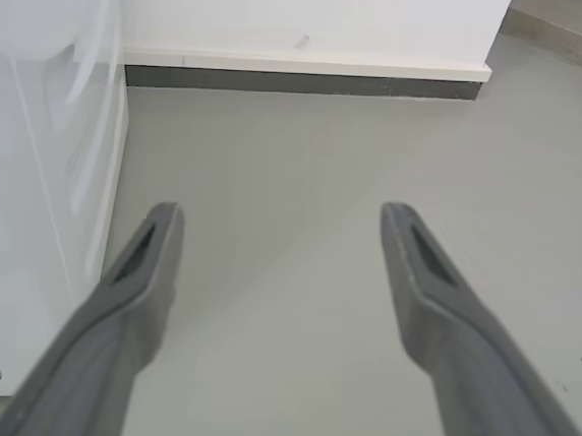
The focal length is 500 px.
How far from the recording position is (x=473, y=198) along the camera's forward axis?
0.813 metres

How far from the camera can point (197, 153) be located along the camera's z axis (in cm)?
81.4

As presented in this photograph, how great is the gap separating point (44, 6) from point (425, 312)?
37.6 cm

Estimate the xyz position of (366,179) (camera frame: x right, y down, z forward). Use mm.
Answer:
(123, -65, 816)

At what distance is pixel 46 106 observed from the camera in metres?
0.365

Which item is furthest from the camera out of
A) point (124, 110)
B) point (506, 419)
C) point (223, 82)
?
point (223, 82)

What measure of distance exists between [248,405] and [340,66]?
630mm

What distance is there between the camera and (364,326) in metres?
0.626

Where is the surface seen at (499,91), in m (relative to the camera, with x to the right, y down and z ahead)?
(0.441, -0.270, 1.061)

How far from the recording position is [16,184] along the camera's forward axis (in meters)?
0.310

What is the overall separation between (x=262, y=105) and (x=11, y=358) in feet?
2.064

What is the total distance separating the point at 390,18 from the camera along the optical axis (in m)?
0.878

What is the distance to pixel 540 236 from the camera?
773 millimetres

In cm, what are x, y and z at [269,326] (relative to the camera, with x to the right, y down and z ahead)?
(-2.6, 12.9, 61.0)

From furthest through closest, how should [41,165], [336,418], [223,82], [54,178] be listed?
[223,82] > [336,418] > [54,178] > [41,165]

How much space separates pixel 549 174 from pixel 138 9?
0.766 metres

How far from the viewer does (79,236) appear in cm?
48.7

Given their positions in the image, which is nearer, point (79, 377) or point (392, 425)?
point (79, 377)

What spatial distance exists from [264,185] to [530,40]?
0.910m

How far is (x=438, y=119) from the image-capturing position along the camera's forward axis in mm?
967

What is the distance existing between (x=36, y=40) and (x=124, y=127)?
493mm

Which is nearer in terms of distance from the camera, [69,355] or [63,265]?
[69,355]

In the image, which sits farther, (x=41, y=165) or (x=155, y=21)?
(x=155, y=21)
